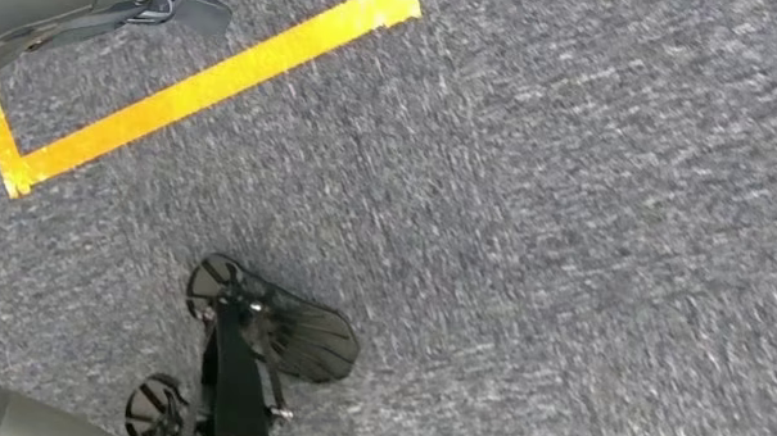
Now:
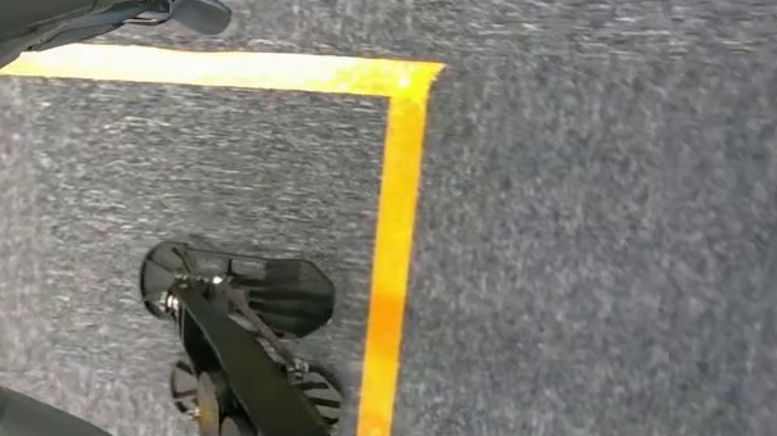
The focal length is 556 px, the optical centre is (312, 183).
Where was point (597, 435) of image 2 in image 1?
out of view
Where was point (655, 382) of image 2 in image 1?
out of view
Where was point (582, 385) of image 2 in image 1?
out of view
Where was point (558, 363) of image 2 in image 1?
out of view
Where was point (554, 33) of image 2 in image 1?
[697, 182]
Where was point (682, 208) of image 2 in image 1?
out of view
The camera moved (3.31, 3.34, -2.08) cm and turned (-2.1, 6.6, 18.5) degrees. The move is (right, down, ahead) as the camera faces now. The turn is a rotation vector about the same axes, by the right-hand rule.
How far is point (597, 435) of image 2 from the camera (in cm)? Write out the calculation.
In image 1: out of view, so can't triangulate
Estimated depth ≈ 69.3 cm
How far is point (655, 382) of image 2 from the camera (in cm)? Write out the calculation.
In image 1: out of view, so can't triangulate
Estimated depth ≈ 68.1 cm
